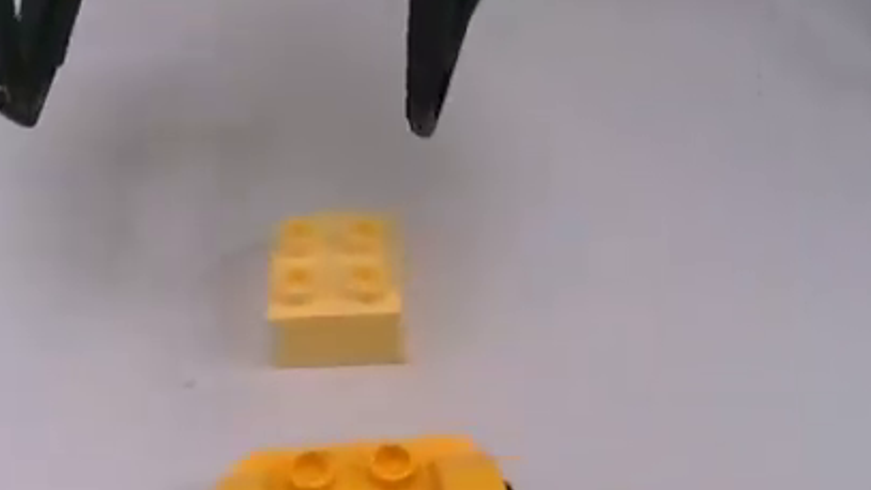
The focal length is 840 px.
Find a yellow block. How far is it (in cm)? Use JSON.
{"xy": [337, 292], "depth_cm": 20.6}
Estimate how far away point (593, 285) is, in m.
0.229
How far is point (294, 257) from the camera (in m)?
0.213
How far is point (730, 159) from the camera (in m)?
0.264
